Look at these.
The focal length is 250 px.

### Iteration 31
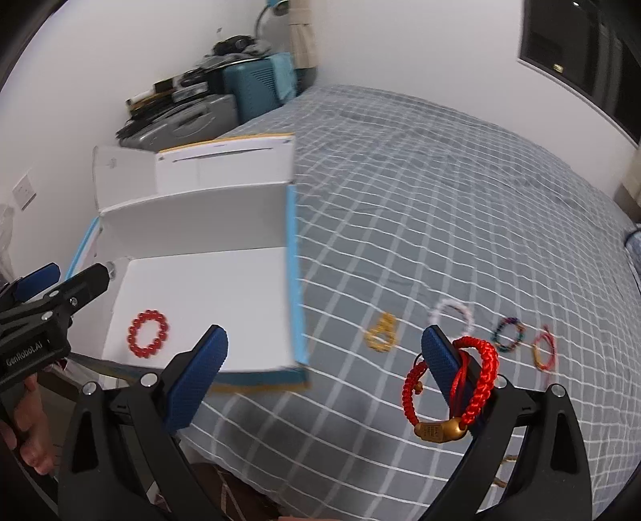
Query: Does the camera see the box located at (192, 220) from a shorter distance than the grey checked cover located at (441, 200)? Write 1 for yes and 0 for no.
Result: 1
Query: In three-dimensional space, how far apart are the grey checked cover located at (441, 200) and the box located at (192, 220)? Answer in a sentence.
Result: Between the grey checked cover located at (441, 200) and the box located at (192, 220), the distance is 0.503 m.
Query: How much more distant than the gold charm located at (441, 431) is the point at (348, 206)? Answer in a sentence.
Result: The additional distance from the camera to the point at (348, 206), beyond the gold charm located at (441, 431), is 0.405 m.

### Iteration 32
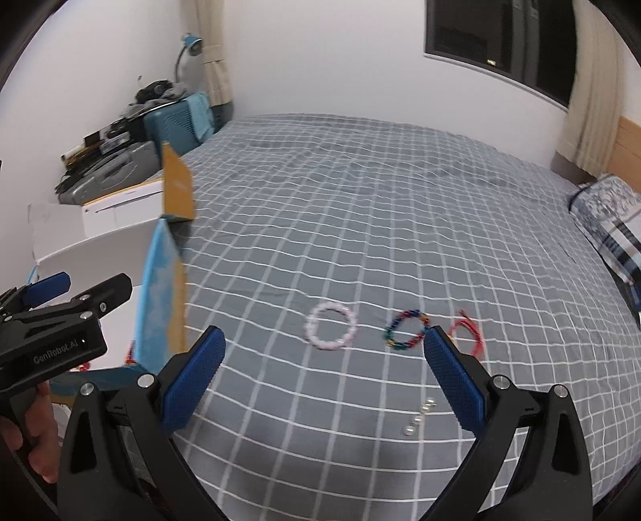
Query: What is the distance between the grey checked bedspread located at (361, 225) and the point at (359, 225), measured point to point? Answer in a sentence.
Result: The vector from the grey checked bedspread located at (361, 225) to the point at (359, 225) has a length of 0.003 m.
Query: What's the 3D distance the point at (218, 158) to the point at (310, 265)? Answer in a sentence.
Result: From the point at (218, 158) to the point at (310, 265) it is 0.683 m.
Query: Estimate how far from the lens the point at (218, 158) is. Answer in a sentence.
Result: From where the picture was taken, the point at (218, 158) is about 0.807 m away.
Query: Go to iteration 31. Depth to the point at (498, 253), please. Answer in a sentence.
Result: Seen from the camera, the point at (498, 253) lies at a depth of 0.405 m.
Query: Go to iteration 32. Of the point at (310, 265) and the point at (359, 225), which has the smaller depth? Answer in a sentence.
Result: Depth-wise, of the point at (310, 265) and the point at (359, 225), the nearer is the point at (310, 265).

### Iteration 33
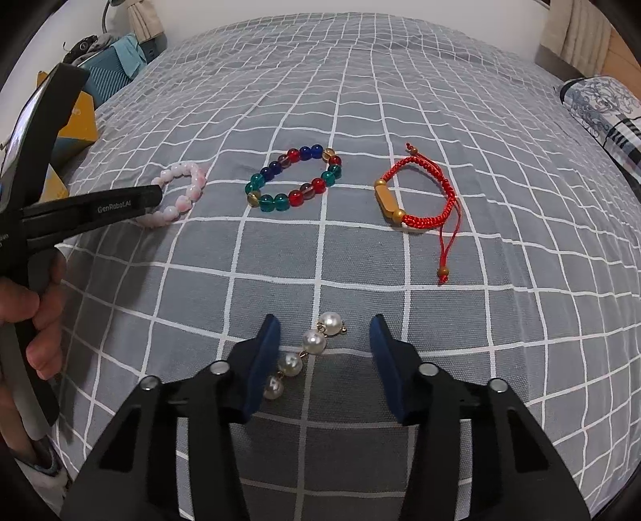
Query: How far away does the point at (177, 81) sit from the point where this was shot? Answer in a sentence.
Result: Seen from the camera, the point at (177, 81) lies at a depth of 0.410 m.
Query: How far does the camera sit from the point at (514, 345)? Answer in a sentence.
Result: Measured from the camera, the point at (514, 345) is 0.105 m away.
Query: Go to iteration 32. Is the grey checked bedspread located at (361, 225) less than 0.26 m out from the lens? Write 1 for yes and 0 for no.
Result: 0
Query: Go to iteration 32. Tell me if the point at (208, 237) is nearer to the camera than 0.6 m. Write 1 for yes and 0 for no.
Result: 1

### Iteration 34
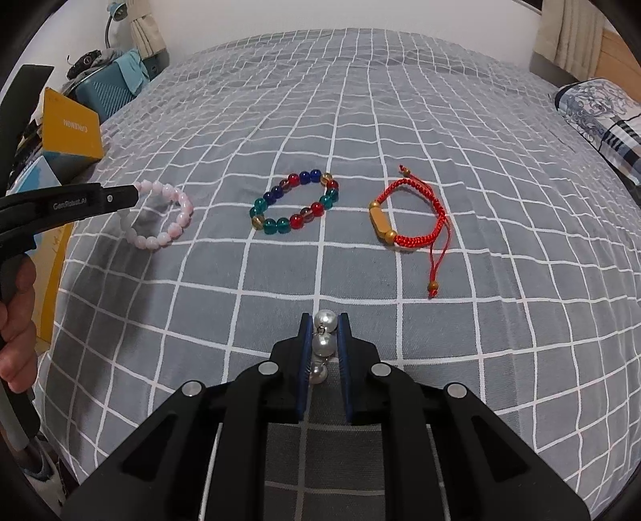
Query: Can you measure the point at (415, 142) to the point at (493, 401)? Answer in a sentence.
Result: Between the point at (415, 142) and the point at (493, 401), the distance is 0.251 m.
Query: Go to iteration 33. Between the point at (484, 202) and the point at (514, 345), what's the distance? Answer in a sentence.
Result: The 3D distance between the point at (484, 202) and the point at (514, 345) comes to 0.106 m.
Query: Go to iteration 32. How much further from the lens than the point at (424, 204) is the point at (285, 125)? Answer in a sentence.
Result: The depth of the point at (285, 125) exceeds that of the point at (424, 204) by 0.385 m.
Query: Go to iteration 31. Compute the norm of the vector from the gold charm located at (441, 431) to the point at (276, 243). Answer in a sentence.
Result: The segment joining the gold charm located at (441, 431) and the point at (276, 243) has a length of 0.352 m.
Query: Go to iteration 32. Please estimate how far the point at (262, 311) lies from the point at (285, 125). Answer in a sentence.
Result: In the real scene, the point at (262, 311) and the point at (285, 125) are separated by 0.943 m, point to point.
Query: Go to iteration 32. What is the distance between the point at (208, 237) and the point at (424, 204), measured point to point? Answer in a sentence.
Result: The estimated distance from the point at (424, 204) to the point at (208, 237) is 0.517 m.
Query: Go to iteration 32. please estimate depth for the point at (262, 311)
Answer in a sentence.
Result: From where the picture was taken, the point at (262, 311) is about 0.330 m away.
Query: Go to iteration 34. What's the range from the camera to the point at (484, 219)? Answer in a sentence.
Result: The camera sees the point at (484, 219) at a depth of 0.170 m.
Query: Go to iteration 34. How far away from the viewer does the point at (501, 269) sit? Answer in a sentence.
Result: Relative to the camera, the point at (501, 269) sits at a depth of 0.145 m.
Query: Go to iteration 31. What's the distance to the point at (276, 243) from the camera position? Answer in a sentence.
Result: The point at (276, 243) sits 0.383 m from the camera.
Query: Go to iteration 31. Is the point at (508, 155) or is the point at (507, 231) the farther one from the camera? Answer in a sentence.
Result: Of the point at (508, 155) and the point at (507, 231), the more distant from the viewpoint is the point at (508, 155).
